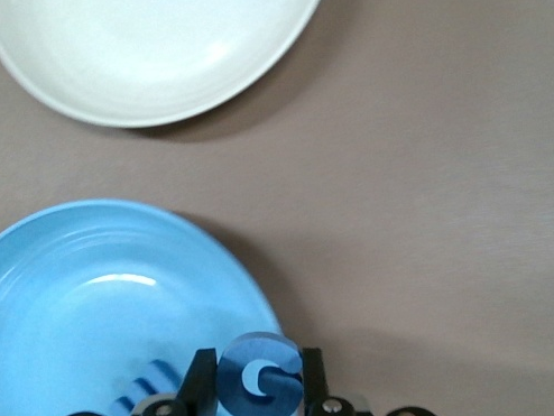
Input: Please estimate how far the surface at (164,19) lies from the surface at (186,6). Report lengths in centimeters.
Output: 1.5 cm
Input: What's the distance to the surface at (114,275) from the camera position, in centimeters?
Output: 23.6 cm
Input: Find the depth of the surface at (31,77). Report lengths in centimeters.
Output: 24.1 cm
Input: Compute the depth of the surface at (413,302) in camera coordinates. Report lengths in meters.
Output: 0.211 m
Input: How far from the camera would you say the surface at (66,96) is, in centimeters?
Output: 23.8 cm
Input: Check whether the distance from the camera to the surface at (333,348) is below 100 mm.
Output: no
